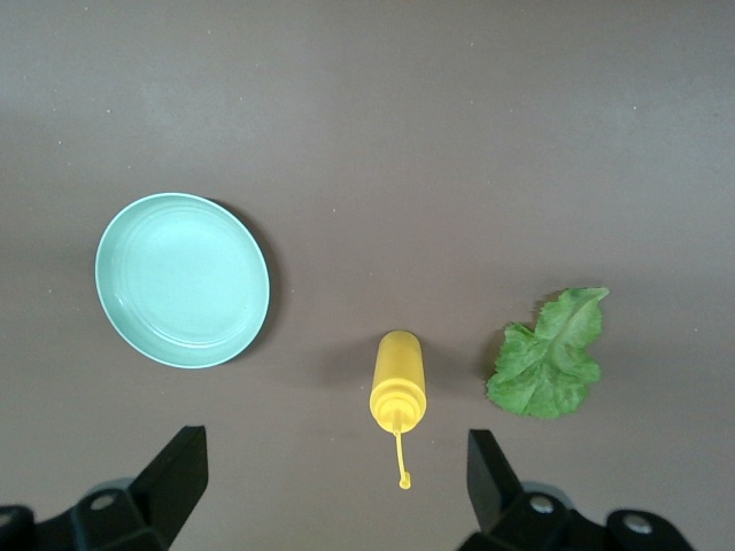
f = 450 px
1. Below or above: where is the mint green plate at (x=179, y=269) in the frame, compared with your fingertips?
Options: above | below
above
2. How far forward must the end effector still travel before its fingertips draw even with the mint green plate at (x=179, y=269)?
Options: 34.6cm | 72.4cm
34.6cm
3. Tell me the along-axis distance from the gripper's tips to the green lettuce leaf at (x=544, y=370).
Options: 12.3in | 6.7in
12.3in
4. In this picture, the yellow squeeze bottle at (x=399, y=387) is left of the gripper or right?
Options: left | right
right
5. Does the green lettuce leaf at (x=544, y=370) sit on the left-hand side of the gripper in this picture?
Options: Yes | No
No
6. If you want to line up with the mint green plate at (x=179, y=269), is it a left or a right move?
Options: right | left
left
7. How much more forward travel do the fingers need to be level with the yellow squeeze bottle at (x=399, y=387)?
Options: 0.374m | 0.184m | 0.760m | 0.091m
0.184m
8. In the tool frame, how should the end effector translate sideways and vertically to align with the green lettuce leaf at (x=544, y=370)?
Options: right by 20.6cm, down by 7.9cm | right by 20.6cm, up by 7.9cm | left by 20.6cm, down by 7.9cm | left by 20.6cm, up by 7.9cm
right by 20.6cm, down by 7.9cm
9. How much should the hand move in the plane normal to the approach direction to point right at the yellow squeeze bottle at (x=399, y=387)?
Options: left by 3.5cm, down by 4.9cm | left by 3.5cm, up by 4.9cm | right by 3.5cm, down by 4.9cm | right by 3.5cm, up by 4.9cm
right by 3.5cm, down by 4.9cm
